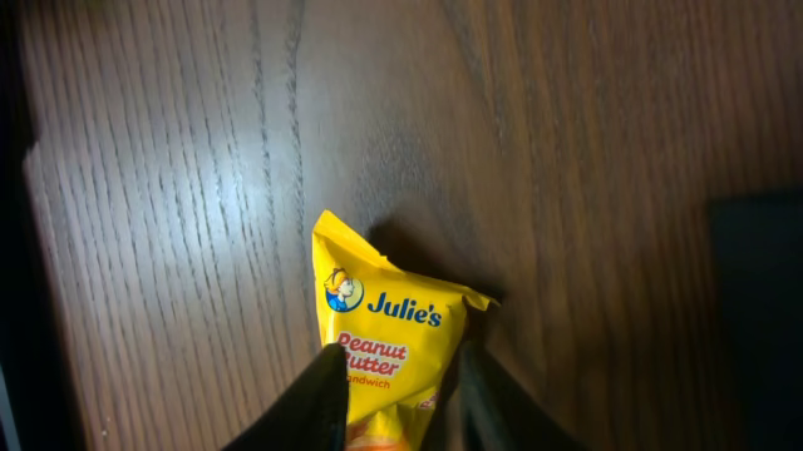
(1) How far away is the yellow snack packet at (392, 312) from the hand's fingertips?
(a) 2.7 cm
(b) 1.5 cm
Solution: a
